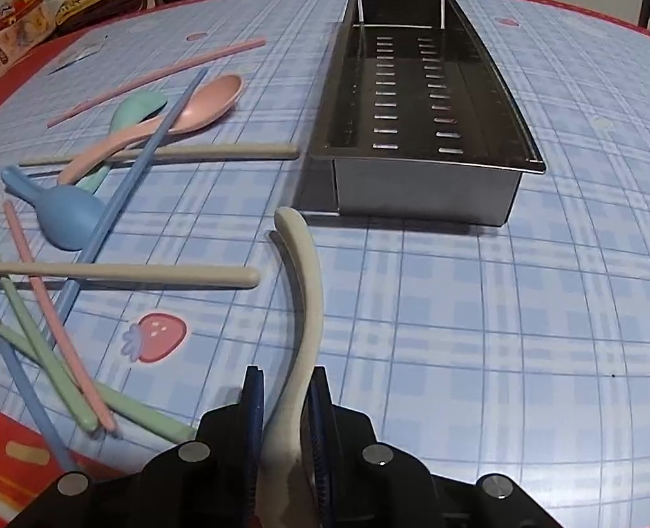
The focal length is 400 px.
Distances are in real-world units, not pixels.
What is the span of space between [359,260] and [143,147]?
0.541 feet

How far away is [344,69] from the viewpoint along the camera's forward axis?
0.20m

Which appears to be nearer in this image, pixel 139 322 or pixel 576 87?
pixel 139 322

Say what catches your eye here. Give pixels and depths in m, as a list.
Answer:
- steel tray [421,199]: 0.169 m

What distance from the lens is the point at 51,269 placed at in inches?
6.47

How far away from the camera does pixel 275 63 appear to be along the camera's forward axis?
0.30 meters

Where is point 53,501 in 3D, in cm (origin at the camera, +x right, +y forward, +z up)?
(-5.1, 5.2, -4.6)

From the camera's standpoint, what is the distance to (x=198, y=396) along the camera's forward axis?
0.14 metres

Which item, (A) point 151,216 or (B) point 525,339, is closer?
(B) point 525,339

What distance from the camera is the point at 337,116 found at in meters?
0.18

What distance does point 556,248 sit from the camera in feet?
0.54

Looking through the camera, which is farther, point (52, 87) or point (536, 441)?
point (52, 87)

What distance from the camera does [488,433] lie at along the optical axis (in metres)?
0.12

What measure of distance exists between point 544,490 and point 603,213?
0.478ft

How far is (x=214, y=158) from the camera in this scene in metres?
0.22

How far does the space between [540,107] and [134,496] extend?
30.5 centimetres

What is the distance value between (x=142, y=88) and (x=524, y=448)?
0.38 metres

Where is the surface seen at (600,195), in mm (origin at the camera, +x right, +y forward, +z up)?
(157, 183, 39)
